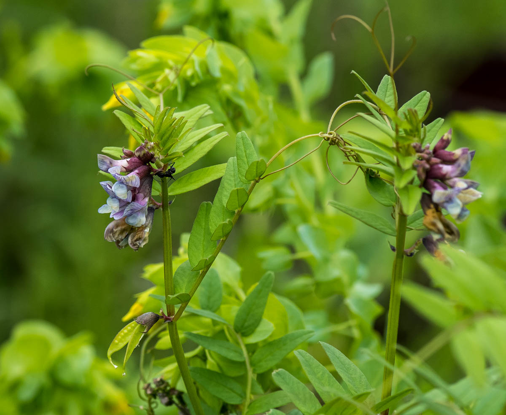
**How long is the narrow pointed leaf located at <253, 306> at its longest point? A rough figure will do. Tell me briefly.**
Looks like 0.02 meters.

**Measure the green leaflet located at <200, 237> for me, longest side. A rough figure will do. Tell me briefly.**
0.02 meters or so.

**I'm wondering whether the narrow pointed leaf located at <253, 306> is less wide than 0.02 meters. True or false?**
true

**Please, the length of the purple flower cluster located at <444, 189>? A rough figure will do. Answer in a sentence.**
I make the purple flower cluster located at <444, 189> about 0.03 meters.

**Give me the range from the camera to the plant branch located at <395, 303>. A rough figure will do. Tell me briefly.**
Somewhere near 0.22 meters.

